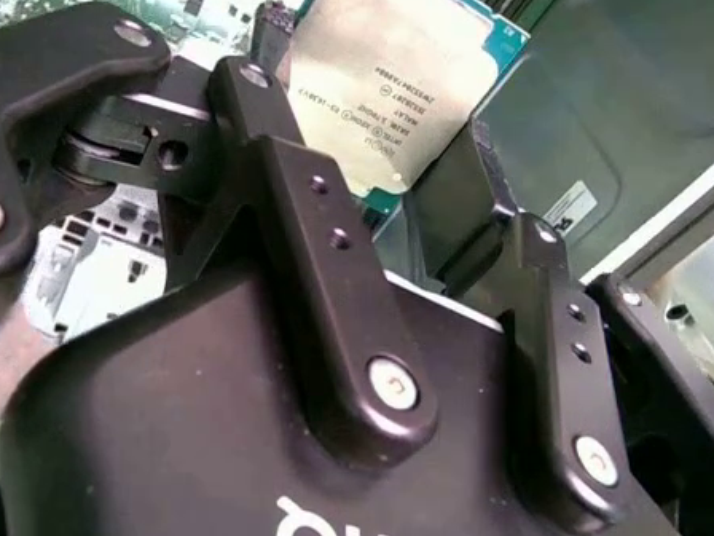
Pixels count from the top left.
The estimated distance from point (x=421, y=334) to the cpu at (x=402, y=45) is 7.1 centimetres.
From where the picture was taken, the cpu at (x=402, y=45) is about 12.9 centimetres away.
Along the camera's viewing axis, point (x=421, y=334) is 8.1 centimetres out.
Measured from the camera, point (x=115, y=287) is 27.6 centimetres away.
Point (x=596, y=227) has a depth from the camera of 21.7 centimetres.
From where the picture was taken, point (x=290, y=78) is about 12.7 centimetres away.
